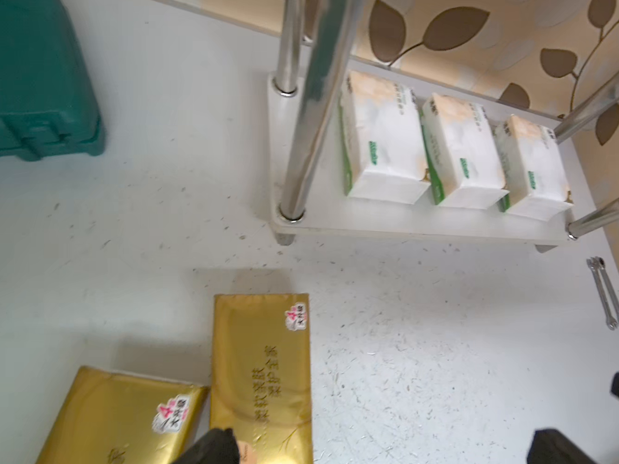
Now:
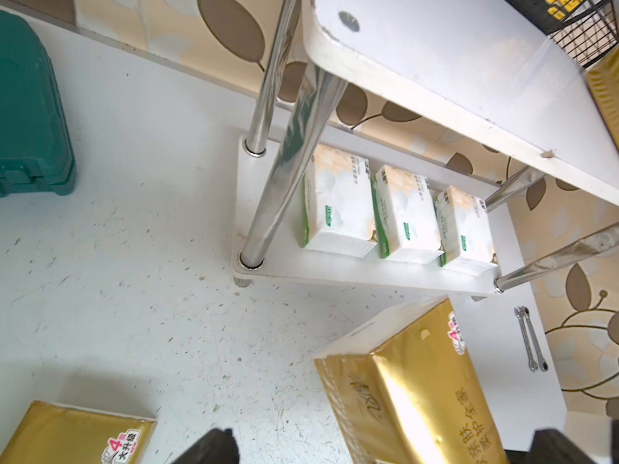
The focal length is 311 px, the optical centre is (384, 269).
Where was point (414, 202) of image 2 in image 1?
[471, 134]
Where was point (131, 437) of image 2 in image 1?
[181, 403]
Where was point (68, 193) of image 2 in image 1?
[99, 153]
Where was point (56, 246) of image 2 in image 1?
[94, 210]
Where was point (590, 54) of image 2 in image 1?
out of view
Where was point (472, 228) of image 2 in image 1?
[542, 162]
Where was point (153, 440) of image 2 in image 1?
[206, 405]
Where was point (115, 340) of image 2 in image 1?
[161, 304]
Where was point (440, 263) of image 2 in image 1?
[502, 207]
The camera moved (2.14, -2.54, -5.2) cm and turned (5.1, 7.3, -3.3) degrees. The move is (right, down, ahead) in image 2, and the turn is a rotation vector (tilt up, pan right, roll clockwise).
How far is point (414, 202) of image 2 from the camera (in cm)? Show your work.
In image 1: (471, 134)
Lens distortion: small, but non-square pixels can throw off triangulation
Depth by eye ≈ 47.7 cm
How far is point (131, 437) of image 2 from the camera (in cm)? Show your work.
In image 1: (181, 403)
Lens distortion: small, but non-square pixels can throw off triangulation
Depth by eye ≈ 26.1 cm
